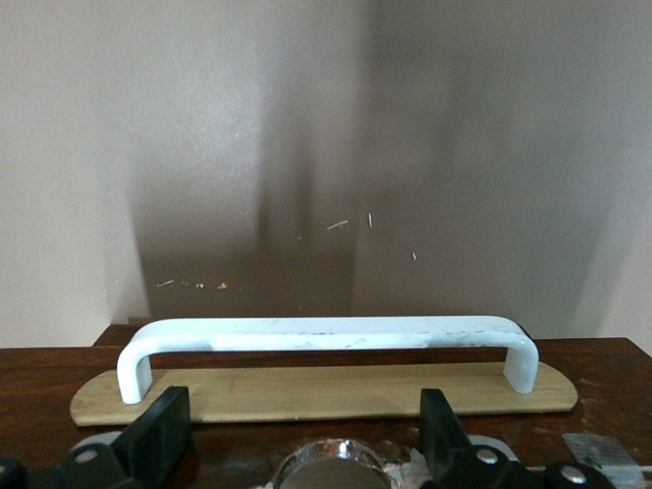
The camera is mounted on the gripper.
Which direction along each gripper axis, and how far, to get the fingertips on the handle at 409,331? 4.7 cm right, 2.3 cm up and 1.8 cm forward
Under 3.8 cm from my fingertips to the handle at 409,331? no
